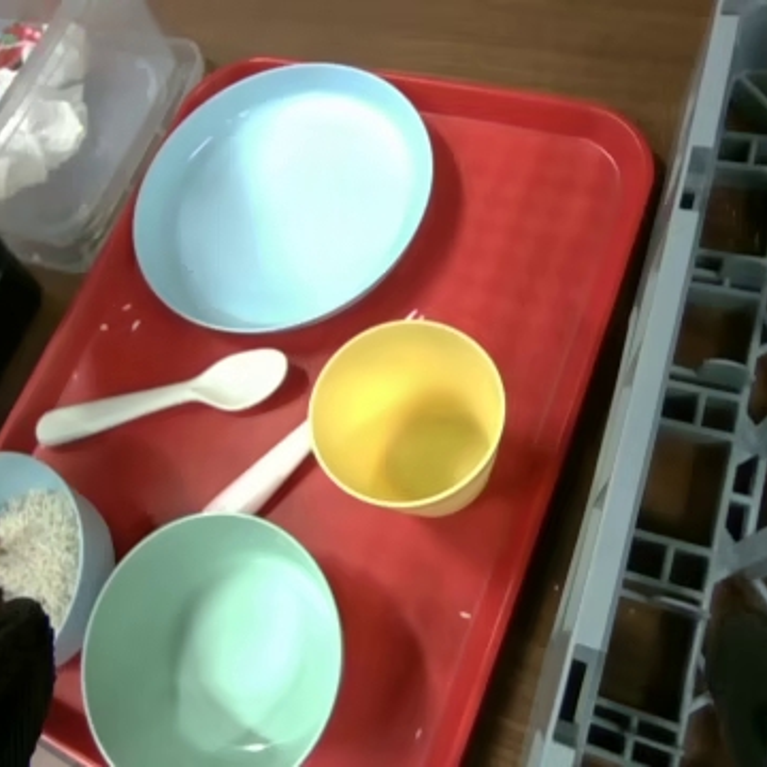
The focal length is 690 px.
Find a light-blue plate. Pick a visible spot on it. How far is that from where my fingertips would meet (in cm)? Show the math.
Where the fingertips would meet: at (377, 635), depth: about 9.5 cm
Light-blue plate: at (288, 180), depth: about 42.5 cm
Ahead = object depth - fingertip depth = 42.5 - 9.5 = 33.0 cm
Right of the fingertips: about -5.5 cm
Down from the fingertips: about -15.9 cm
Straight-line distance = sqrt(ahead^2 + right^2 + down^2) = sqrt(33.0^2 + (-5.5)^2 + (-15.9)^2) = 37.0 cm
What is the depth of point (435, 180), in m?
0.40
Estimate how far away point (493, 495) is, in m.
0.33
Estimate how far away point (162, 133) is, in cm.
46.1
